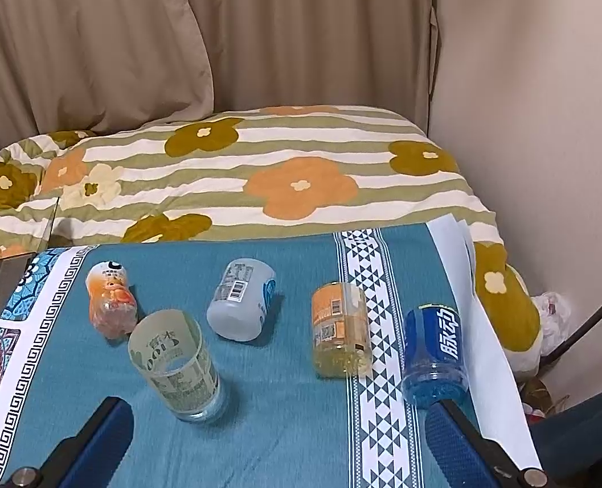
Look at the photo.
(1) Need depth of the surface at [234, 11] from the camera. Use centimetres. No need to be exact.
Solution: 116 centimetres
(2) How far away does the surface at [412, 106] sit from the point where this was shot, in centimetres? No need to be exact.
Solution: 143 centimetres
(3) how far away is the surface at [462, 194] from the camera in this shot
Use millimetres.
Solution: 823 millimetres
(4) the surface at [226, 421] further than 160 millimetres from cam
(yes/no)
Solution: yes
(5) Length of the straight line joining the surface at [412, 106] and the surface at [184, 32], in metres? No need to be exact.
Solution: 0.98 metres
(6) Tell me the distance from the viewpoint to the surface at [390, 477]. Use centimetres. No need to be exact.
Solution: 26 centimetres
